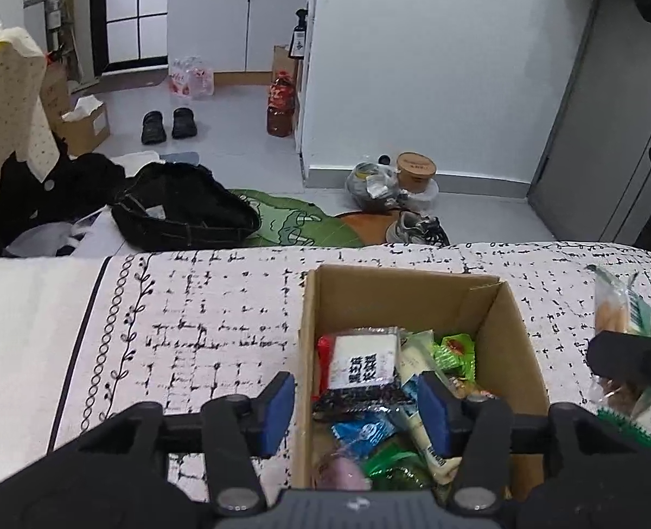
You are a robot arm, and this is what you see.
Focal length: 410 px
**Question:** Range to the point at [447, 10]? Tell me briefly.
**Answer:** I'd estimate 41.4 in.

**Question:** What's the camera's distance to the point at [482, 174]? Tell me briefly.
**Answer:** It's roughly 57.8 in from the lens.

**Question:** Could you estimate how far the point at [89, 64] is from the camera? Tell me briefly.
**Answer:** Around 91.5 in.

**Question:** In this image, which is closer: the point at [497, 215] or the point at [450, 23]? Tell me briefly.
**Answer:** The nearer one is the point at [450, 23].

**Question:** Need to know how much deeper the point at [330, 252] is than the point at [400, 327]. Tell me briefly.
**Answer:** Around 4.4 in, I think.

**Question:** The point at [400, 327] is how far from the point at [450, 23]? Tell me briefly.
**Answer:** 45.9 in or so.

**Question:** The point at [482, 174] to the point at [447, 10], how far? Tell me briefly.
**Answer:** About 26.0 in apart.

